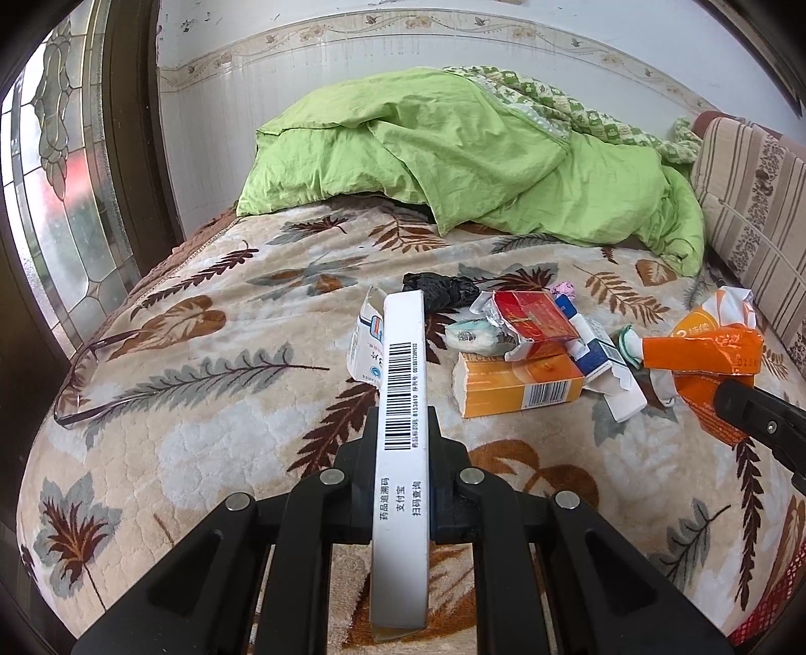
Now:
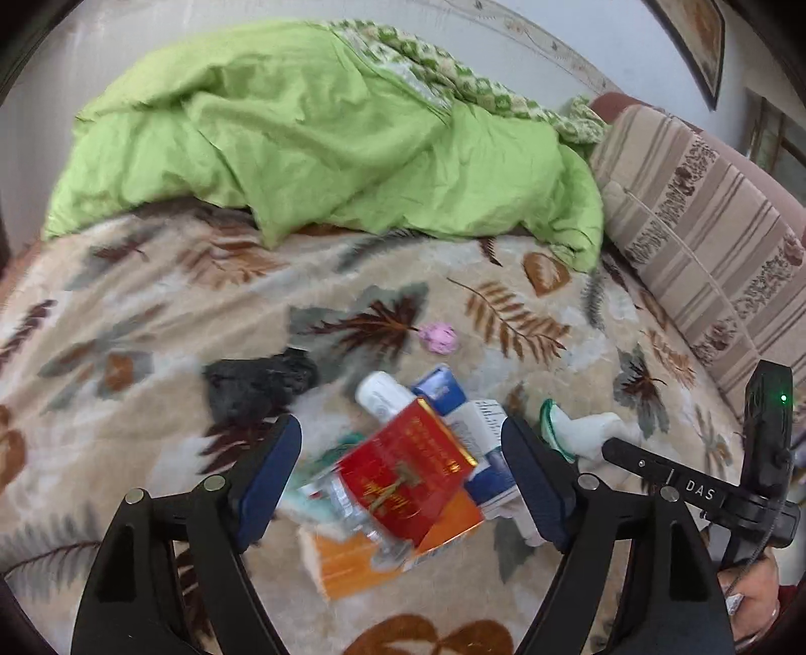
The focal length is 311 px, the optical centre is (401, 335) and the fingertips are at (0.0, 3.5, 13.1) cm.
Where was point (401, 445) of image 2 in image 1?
[531, 307]
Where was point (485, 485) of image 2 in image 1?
[586, 364]
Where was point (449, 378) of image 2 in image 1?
[566, 300]
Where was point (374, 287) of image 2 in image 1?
[518, 264]
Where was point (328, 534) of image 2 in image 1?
[479, 351]
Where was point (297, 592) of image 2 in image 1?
[442, 408]
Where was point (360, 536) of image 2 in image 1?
[498, 365]
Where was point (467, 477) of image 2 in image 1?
[574, 349]
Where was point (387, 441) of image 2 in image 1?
[521, 301]
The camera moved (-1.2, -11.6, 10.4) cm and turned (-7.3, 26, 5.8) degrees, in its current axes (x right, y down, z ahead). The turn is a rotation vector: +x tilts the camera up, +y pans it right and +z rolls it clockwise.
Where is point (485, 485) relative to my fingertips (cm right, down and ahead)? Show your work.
Same point in image 1: (586, 364)
Lens distortion: too large to triangulate
Depth ≈ 17.8 cm
Right of the camera ≈ 5.4 cm
Down from the camera ≈ 9.7 cm
Offset = (right, down, depth) − fingertips = (5.4, 9.7, 17.8) − (0.0, 3.5, 13.1) = (5.4, 6.2, 4.7) cm
Would closing now pinch that exact spot? no
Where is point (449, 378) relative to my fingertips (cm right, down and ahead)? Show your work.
Same point in image 1: (566, 300)
Lens distortion: large, but it mostly cancels out here
Without the rotation = (566, 300) rotated by (7.3, -26, -5.8) degrees = (408, 257)
Shift in y = 257 − 378 = -121 px
Pixels from centre = 257 − 335 = -78 px
Depth = (focal length × move down − pixels from centre × move ahead) / shift = (311 × (-11.6) − (-78) × 10.4) / (-121) = (-3607.6 − (-811.2)) / (-121) = -2796.4 / (-121) = 23.1 cm
Right of the camera = (x − centre x) × depth / focal length = (449 − 401) × 23.1 / 311 = 3.6 cm
Down from the camera = (y − centre y) × depth / focal length = (378 − 335) × 23.1 / 311 = 3.2 cm
Offset = (right, down, depth) − fingertips = (3.6, 3.2, 23.1) − (0.0, 3.5, 13.1) = (3.6, -0.3, 10.0) cm
Would closing now pinch that exact spot? no
